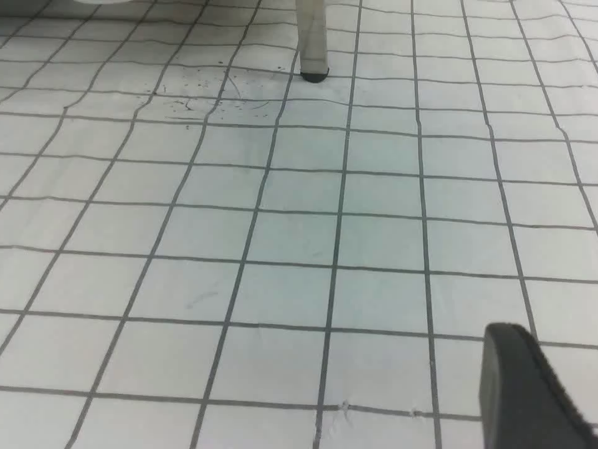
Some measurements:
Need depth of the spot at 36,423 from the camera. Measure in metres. Roughly 0.234 metres.
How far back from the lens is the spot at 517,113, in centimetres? 38.5 centimetres or so.
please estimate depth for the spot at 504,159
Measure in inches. Depth: 13.7 inches.
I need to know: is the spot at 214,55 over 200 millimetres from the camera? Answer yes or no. Yes
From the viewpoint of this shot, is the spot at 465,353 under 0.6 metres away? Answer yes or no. Yes
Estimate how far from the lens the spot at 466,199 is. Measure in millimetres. That's 322 millimetres.
